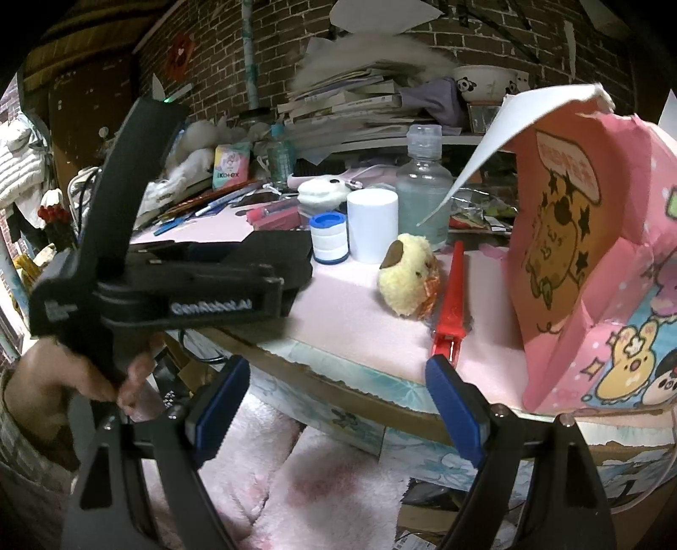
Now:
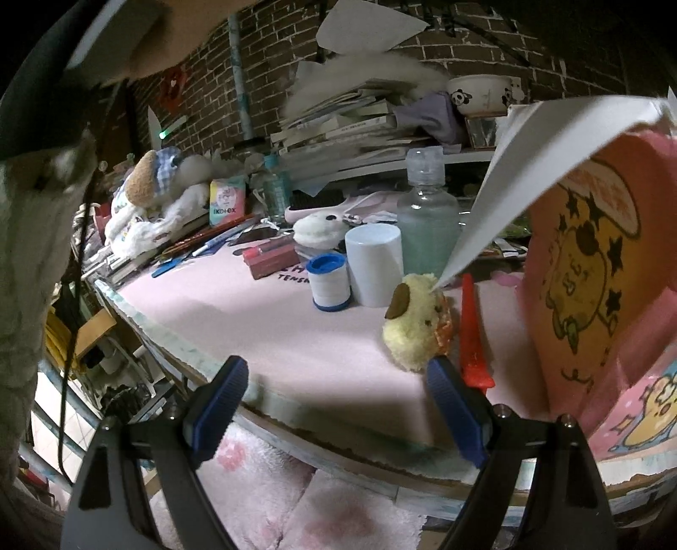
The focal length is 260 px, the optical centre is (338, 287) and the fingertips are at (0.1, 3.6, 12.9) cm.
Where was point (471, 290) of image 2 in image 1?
[461, 257]
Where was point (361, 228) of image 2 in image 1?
[362, 191]
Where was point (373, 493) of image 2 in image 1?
[359, 452]
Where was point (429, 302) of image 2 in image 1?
[420, 257]
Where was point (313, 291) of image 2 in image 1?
[314, 245]
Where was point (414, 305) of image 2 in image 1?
[406, 257]
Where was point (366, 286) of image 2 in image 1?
[363, 243]
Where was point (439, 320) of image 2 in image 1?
[429, 274]
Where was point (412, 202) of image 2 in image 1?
[410, 172]
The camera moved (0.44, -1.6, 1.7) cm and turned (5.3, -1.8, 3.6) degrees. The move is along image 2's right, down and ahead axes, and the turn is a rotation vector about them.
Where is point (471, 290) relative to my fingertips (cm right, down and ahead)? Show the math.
Match in image 1: (461, 257)
Lens distortion: too large to triangulate
Depth: about 16.8 cm
Right of the camera: about 9.5 cm
Down from the camera: about 0.2 cm
Offset = (right, down, depth) - fingertips = (9.5, 0.2, 16.8) - (0.1, 3.6, 12.9) = (9.4, -3.4, 3.9) cm
Between the fingers? no
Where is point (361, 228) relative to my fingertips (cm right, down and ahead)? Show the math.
Match in image 1: (362, 191)
Lens distortion: too large to triangulate
Depth: about 18.7 cm
Right of the camera = (x - centre x) * depth / focal length = (361 - 338) * 18.7 / 260 = 1.7 cm
Down from the camera = (y - centre y) * depth / focal length = (228 - 287) * 18.7 / 260 = -4.2 cm
Offset = (right, down, depth) - fingertips = (1.7, -4.2, 18.7) - (0.1, 3.6, 12.9) = (1.6, -7.8, 5.8) cm
Between the fingers? no
